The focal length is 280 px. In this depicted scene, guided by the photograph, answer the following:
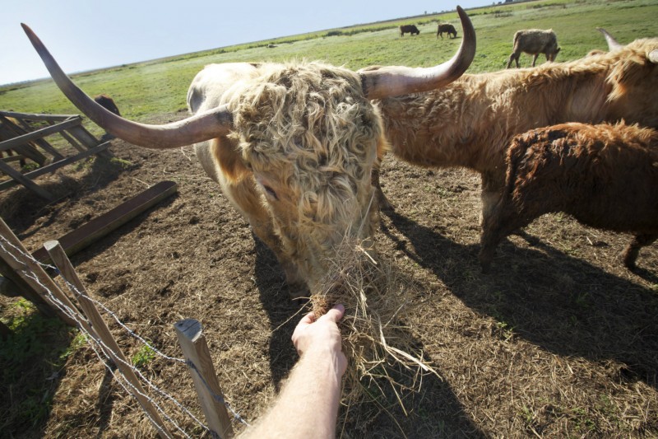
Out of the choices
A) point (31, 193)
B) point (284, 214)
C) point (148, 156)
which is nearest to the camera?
point (284, 214)

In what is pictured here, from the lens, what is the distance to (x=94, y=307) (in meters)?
2.26

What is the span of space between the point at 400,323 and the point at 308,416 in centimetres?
125

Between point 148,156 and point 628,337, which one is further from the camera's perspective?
point 148,156

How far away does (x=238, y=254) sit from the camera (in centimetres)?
486

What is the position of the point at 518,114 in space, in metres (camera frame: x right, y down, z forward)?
(2.82, -1.55, 4.15)

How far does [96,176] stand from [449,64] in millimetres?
9295

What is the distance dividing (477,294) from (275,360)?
2.72 meters

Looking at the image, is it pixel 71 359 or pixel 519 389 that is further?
pixel 71 359

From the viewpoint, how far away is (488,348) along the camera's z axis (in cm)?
313

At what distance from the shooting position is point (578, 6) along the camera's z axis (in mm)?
38312

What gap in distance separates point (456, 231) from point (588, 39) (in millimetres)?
21803

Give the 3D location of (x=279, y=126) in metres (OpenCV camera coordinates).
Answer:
(-0.36, -0.67, 2.02)

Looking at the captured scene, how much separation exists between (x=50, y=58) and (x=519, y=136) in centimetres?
458

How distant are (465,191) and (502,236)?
2.33 meters

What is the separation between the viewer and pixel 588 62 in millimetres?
4188

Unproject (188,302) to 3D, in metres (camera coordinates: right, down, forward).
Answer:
(-2.03, 1.20, 4.04)

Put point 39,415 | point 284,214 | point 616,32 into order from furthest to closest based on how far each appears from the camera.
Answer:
point 616,32 > point 39,415 > point 284,214

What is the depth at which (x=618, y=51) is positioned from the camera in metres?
4.06

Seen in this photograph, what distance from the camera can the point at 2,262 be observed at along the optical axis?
10.6ft

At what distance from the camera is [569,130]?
131 inches

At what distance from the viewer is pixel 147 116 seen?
15125 mm

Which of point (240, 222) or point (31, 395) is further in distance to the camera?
point (240, 222)
